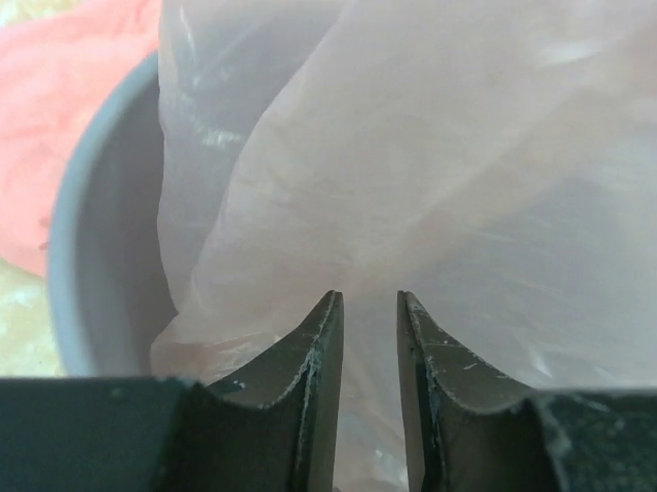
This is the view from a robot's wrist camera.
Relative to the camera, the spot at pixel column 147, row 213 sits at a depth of 7.9 in.
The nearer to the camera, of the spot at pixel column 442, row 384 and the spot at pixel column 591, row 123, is the spot at pixel column 442, row 384.
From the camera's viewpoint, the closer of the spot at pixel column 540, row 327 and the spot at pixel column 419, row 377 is the spot at pixel column 419, row 377.
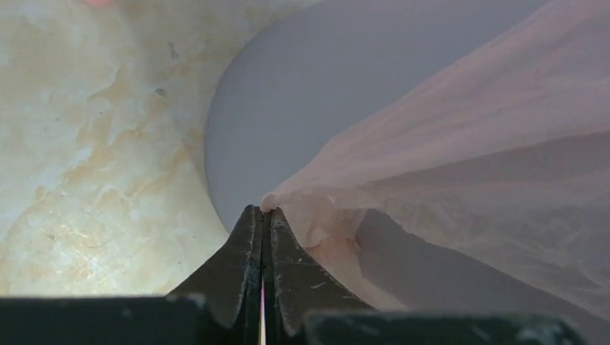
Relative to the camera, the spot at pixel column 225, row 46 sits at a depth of 11.3 in.
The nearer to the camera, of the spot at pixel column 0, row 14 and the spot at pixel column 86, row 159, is the spot at pixel column 0, row 14.
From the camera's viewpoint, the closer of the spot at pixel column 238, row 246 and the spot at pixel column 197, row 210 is the spot at pixel column 238, row 246.
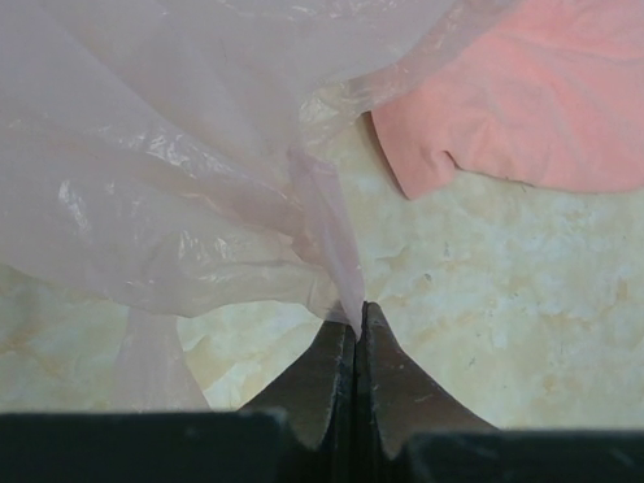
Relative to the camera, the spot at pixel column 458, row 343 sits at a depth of 15.4 in.
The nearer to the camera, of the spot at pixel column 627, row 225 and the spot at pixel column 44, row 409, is the spot at pixel column 44, row 409.
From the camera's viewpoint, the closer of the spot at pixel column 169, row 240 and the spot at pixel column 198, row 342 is the spot at pixel column 169, row 240.
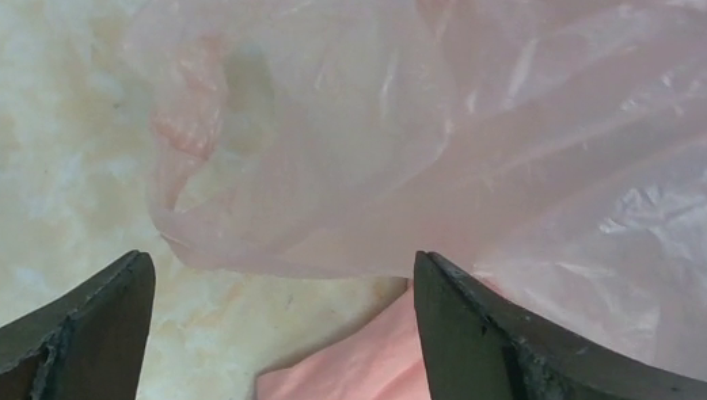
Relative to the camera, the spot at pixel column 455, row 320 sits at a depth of 4.7 in.
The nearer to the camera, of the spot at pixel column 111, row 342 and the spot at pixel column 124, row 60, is the spot at pixel column 111, row 342.
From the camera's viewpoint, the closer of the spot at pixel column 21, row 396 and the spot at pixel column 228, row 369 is the spot at pixel column 21, row 396.
